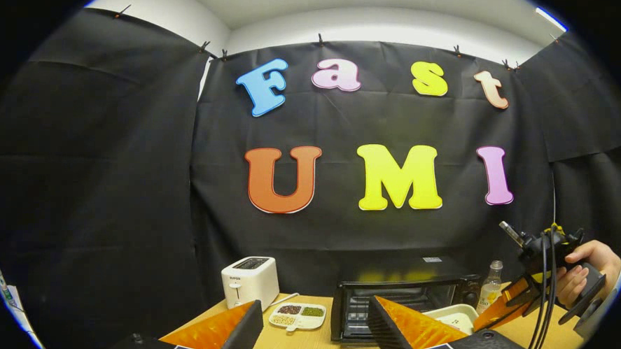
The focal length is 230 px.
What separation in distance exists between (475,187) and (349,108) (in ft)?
2.18

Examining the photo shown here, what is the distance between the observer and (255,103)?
979 mm

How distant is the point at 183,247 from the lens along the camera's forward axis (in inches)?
29.33

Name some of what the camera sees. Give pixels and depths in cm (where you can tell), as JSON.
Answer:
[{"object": "black electric oven", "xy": [403, 296]}, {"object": "small divided dish", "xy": [297, 313], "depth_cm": 52.5}, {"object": "white toaster", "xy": [249, 280], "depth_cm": 51.8}]

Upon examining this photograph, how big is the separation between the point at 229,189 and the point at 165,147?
345 mm

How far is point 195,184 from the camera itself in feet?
3.01

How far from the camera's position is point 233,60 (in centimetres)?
105.7

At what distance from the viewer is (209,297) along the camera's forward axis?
0.80m

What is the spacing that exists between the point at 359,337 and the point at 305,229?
0.51m

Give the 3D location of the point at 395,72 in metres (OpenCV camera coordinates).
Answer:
(0.394, -0.575, 0.923)

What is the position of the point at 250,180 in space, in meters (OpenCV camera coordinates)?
(-0.243, 0.022, 0.892)

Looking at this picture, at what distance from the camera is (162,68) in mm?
751

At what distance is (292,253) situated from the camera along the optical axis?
817 millimetres

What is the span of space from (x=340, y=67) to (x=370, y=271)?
38.71 inches

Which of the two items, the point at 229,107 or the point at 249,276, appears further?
the point at 229,107

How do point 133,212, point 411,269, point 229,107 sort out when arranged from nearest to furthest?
point 411,269 < point 133,212 < point 229,107

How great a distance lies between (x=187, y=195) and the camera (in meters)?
0.83

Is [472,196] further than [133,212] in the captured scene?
Yes
